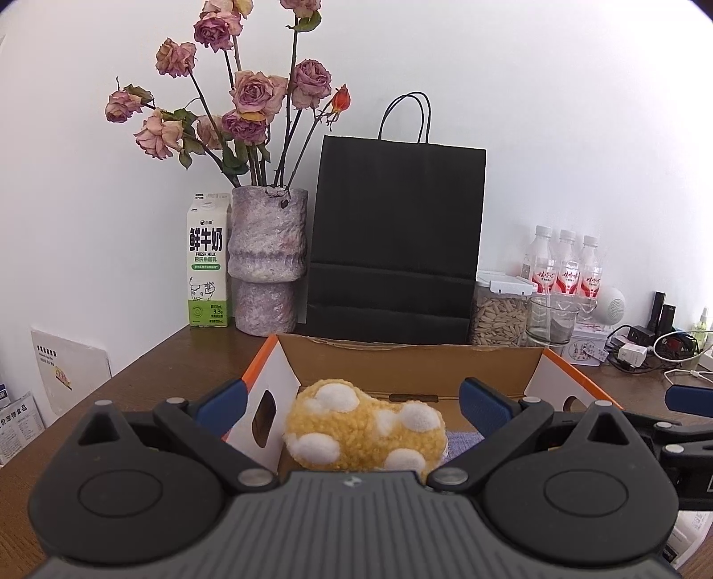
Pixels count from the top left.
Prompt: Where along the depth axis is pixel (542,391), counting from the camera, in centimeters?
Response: The camera is 34.1 centimetres from pixel (542,391).

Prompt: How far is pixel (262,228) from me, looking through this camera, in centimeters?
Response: Close to 47.5 centimetres.

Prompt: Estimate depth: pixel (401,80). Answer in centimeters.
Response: It's about 51.6 centimetres away.

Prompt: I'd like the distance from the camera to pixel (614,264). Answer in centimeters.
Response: Roughly 56.6 centimetres.

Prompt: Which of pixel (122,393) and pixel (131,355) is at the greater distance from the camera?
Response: Pixel (131,355) is the more distant one.

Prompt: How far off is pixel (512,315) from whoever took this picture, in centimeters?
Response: Roughly 49.5 centimetres.

